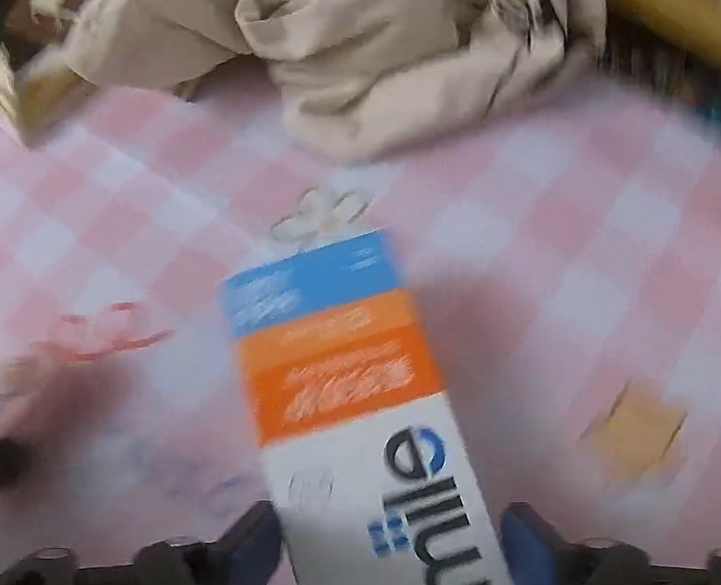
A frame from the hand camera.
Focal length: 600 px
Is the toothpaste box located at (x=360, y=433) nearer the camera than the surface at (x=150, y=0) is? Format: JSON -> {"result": true}
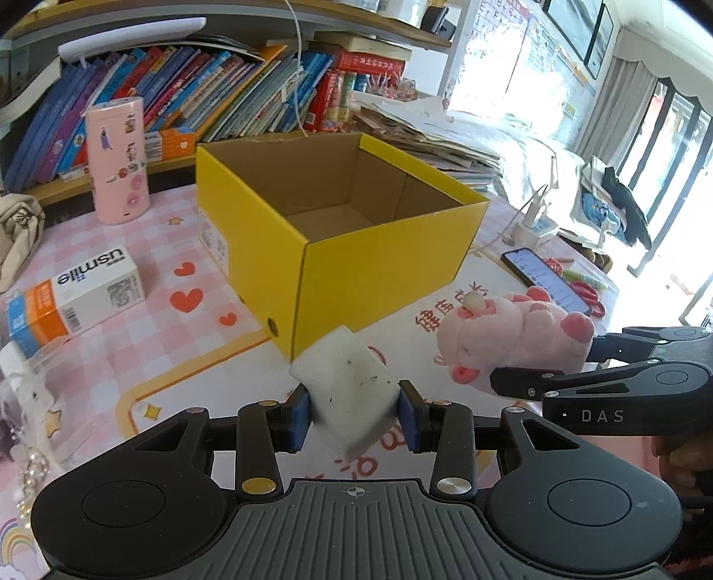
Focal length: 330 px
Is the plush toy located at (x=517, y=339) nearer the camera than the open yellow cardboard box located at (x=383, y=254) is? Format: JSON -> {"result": true}
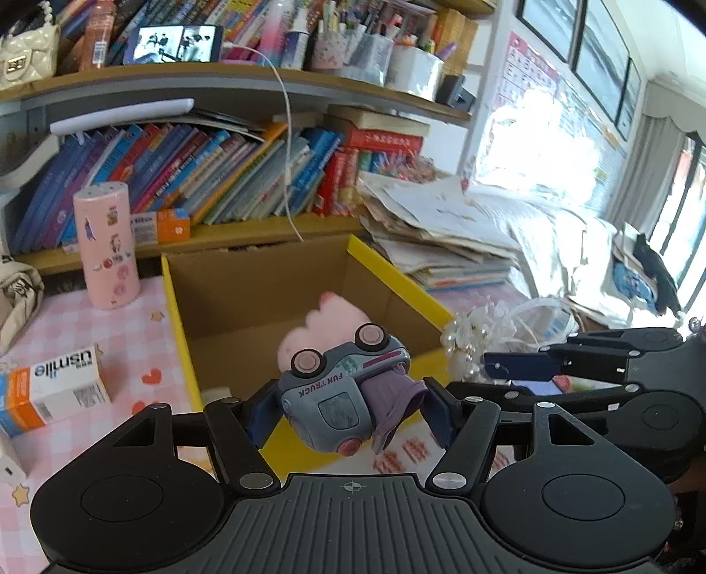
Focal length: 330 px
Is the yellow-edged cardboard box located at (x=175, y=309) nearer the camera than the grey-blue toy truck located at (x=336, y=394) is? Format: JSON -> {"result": false}
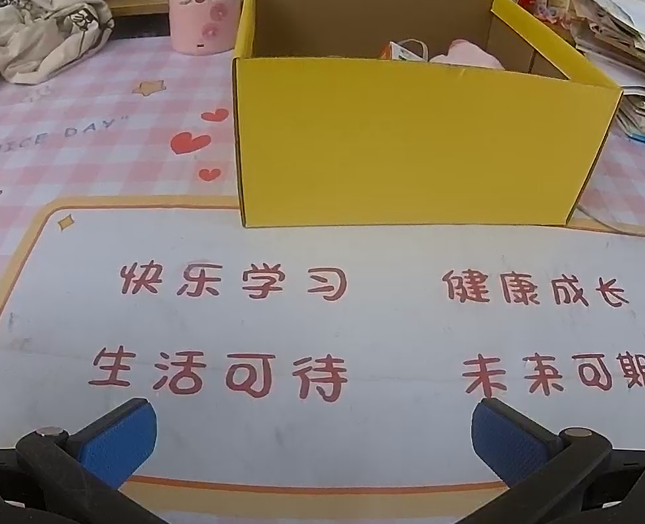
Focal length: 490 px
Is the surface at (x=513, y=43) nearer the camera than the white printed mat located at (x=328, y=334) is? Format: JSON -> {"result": false}
